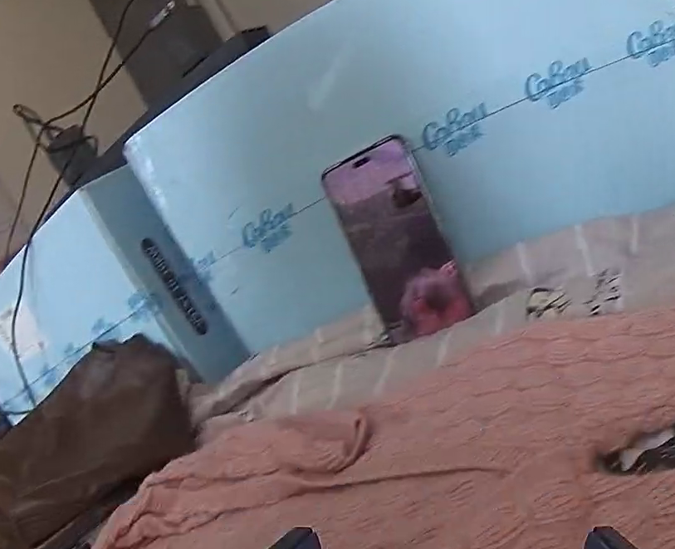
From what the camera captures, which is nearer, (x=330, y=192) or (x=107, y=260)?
(x=330, y=192)

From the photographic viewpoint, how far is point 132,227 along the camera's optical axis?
0.613m

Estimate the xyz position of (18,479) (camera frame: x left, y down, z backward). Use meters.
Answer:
(0.336, 0.189, -0.553)

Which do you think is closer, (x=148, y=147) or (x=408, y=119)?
(x=408, y=119)

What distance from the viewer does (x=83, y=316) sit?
26.07 inches

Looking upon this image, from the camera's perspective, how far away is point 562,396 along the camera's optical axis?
0.266 m

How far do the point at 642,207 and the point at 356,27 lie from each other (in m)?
0.262

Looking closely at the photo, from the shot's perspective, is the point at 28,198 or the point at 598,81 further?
the point at 28,198

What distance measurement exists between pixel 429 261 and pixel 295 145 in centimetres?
14.5

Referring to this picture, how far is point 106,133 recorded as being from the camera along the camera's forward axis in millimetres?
3197

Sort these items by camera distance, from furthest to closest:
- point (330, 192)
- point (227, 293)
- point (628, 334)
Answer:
point (227, 293)
point (330, 192)
point (628, 334)

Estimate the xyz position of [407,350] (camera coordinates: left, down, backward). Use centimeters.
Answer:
(-5.0, 5.5, -44.6)

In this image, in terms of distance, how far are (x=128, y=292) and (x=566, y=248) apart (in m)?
0.419

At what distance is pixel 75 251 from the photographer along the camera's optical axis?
619mm

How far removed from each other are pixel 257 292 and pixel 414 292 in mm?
150

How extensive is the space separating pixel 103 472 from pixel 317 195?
287mm

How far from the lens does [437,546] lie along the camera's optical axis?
0.220m

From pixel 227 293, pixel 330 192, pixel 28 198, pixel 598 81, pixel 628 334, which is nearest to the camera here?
pixel 628 334

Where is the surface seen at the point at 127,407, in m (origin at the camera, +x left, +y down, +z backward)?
(0.205, 0.119, -0.566)

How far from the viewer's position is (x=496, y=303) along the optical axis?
41.5cm

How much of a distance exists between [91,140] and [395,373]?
1.740 feet

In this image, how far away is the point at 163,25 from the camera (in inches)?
22.36

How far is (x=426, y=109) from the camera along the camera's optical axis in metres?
0.464
